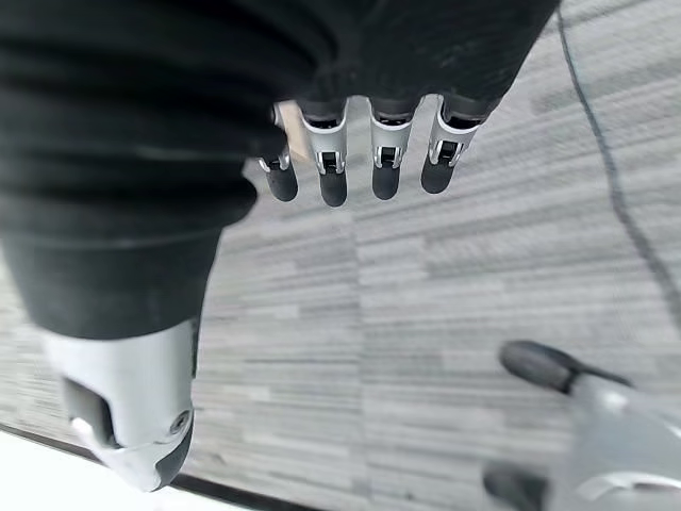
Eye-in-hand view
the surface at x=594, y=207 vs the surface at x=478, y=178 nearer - the surface at x=594, y=207
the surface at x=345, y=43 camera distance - 6 centimeters
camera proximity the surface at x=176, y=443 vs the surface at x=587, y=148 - the surface at x=176, y=443
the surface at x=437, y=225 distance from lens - 57 centimeters
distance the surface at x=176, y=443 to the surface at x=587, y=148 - 60 centimeters
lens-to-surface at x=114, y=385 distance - 6 centimeters
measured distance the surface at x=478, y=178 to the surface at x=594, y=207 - 16 centimeters
